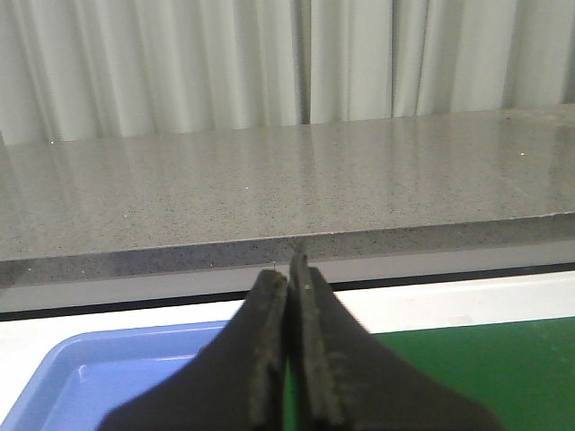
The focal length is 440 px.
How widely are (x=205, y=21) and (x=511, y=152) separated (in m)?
0.758

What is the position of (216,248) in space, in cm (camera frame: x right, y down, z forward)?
(-9.6, 7.1, 59.2)

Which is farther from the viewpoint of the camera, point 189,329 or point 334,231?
point 334,231

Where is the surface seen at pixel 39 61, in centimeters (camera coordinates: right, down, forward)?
(-60.8, -32.7, 108.4)

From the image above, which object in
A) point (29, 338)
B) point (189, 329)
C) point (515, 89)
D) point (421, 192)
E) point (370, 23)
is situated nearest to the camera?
point (189, 329)

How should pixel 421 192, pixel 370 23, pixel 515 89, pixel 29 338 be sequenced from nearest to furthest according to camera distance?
pixel 29 338, pixel 421 192, pixel 370 23, pixel 515 89

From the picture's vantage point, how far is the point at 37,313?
623 millimetres

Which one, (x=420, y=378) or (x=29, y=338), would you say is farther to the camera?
(x=29, y=338)

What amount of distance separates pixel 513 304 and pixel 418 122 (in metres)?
0.643

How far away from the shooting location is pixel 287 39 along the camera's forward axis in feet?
3.564

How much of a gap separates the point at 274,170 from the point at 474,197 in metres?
0.365

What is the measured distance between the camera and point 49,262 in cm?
58.6

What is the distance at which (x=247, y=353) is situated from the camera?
0.077 meters

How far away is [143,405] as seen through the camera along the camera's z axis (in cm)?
6.3

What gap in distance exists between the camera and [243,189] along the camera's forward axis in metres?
0.764

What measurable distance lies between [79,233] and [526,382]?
22.76 inches

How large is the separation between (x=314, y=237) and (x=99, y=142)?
777 mm

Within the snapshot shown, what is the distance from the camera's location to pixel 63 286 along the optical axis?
604mm

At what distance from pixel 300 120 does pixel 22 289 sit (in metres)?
0.783

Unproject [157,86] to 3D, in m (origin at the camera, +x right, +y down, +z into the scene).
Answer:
(-0.336, -0.280, 1.138)

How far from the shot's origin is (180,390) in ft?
0.219

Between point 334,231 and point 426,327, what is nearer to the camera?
point 426,327

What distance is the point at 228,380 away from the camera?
0.069m
